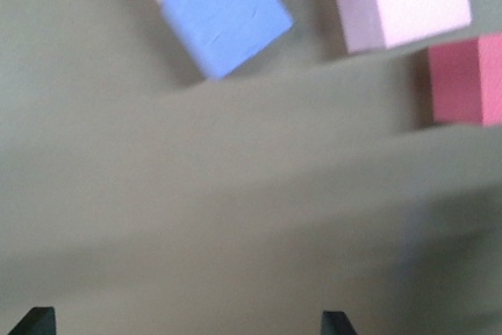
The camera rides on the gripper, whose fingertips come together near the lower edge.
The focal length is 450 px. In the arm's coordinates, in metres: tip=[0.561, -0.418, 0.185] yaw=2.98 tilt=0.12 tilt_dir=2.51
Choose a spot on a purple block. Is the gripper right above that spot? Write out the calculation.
Purple block: pixel (226, 11)
Going straight down, the gripper lands at: (178, 209)
Offset right in the picture ≈ 0.031 m
Offset up in the picture ≈ 0.138 m
Picture right, in the arm's axes = (cos(yaw), sin(yaw)) = (cos(2.98), sin(2.98)) = (-0.987, 0.161)
Picture up, in the arm's axes = (-sin(yaw), cos(yaw)) = (-0.161, -0.987)
Move = offset right × picture right + offset up × picture up = 0.031 × (-0.987, 0.161) + 0.138 × (-0.161, -0.987) = (-0.053, -0.131) m
New position = tip + move = (0.561, -0.418) + (-0.053, -0.131) = (0.508, -0.549) m
Distance to move = √((-0.053)² + (-0.131)²) = 0.141 m
Lined up (within 0.02 m)? 0.141 ≥ 0.02, so no
